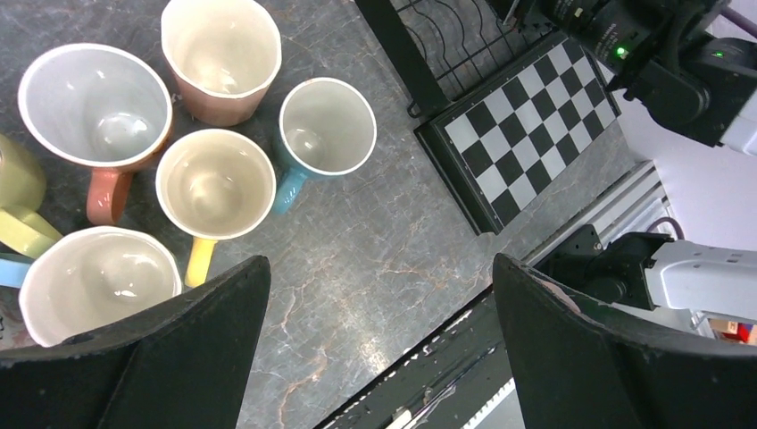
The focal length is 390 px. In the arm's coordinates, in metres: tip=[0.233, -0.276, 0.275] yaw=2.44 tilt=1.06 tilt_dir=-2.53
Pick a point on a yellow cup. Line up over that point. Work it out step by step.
Yellow cup: at (29, 236)
Spot straight below the gripper: (271, 264)
Offset right in the picture ≈ -0.159 m
Offset up in the picture ≈ 0.018 m
Picture right, in the arm's axes = (cos(yaw), sin(yaw)) = (cos(2.44), sin(2.44)) = (-0.764, 0.645)
Picture up, in the arm's axes = (-sin(yaw), cos(yaw)) = (-0.645, -0.764)
Move = offset right × picture right + offset up × picture up = -0.159 × (-0.764, 0.645) + 0.018 × (-0.645, -0.764) = (0.110, -0.116) m
Goal = tip + move = (0.233, -0.276) + (0.110, -0.116) = (0.343, -0.392) m
Distance to move = √(0.110² + (-0.116)²) = 0.160 m
Lined up to begin with (within 0.02 m)? 0.160 ≥ 0.02, so no
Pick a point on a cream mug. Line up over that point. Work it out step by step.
Cream mug: at (219, 33)
Spot straight below the gripper: (271, 264)
Offset right in the picture ≈ -0.059 m
Offset up in the picture ≈ 0.189 m
Picture right, in the arm's axes = (cos(yaw), sin(yaw)) = (cos(2.44), sin(2.44)) = (-0.764, 0.645)
Picture up, in the arm's axes = (-sin(yaw), cos(yaw)) = (-0.645, -0.764)
Move = offset right × picture right + offset up × picture up = -0.059 × (-0.764, 0.645) + 0.189 × (-0.645, -0.764) = (-0.077, -0.182) m
Goal = tip + move = (0.233, -0.276) + (-0.077, -0.182) = (0.156, -0.458) m
Distance to move = √((-0.077)² + (-0.182)²) = 0.198 m
Lined up to begin with (within 0.02 m)? 0.198 ≥ 0.02, so no
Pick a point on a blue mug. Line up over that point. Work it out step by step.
Blue mug: at (327, 120)
Spot straight below the gripper: (271, 264)
Offset right in the picture ≈ 0.042 m
Offset up in the picture ≈ 0.140 m
Picture right, in the arm's axes = (cos(yaw), sin(yaw)) = (cos(2.44), sin(2.44)) = (-0.764, 0.645)
Picture up, in the arm's axes = (-sin(yaw), cos(yaw)) = (-0.645, -0.764)
Move = offset right × picture right + offset up × picture up = 0.042 × (-0.764, 0.645) + 0.140 × (-0.645, -0.764) = (-0.122, -0.080) m
Goal = tip + move = (0.233, -0.276) + (-0.122, -0.080) = (0.111, -0.356) m
Distance to move = √((-0.122)² + (-0.080)²) = 0.146 m
Lined up to begin with (within 0.02 m)? 0.146 ≥ 0.02, so no
